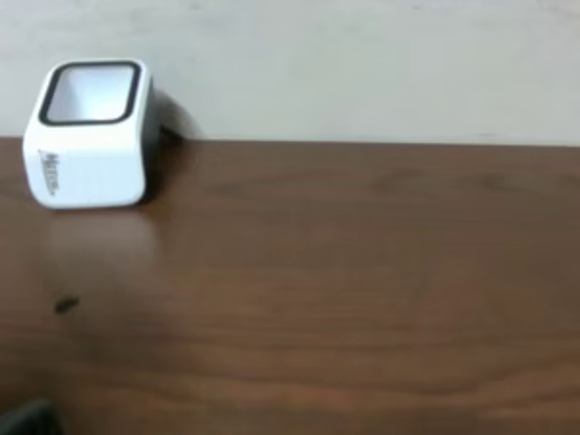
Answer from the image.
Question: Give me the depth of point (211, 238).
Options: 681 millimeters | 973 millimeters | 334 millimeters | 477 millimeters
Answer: 477 millimeters

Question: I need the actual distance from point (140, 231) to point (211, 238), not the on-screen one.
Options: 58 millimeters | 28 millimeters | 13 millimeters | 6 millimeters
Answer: 58 millimeters

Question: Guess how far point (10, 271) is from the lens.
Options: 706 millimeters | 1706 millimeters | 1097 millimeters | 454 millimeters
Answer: 454 millimeters

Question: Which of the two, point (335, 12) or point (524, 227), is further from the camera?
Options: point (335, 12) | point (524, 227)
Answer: point (335, 12)

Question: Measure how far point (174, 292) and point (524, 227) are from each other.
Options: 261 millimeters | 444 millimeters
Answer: 261 millimeters

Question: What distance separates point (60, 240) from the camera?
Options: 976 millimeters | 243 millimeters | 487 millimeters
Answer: 487 millimeters

